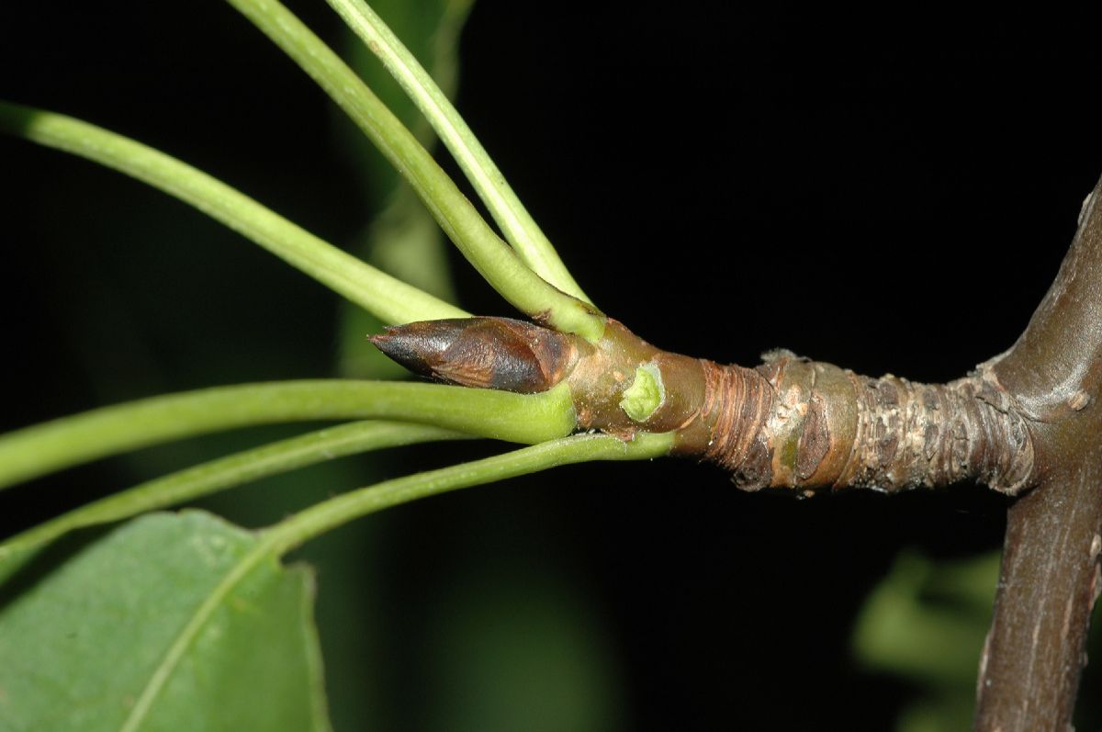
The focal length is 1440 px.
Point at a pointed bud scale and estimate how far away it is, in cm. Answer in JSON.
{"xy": [483, 353], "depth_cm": 6.3}
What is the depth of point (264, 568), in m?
0.062
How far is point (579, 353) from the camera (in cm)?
6.6
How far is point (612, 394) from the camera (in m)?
0.066
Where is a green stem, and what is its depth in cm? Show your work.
Position in the image: (459, 478)
Edges: (264, 532), (668, 433)
Span in the image = √((668 - 264)² + (532 - 433)²) = 416 px
Real span ≈ 1.8 cm
Distance = focal length × real span / span in the image = 1440 × 1.8 / 416 = 6.2 cm
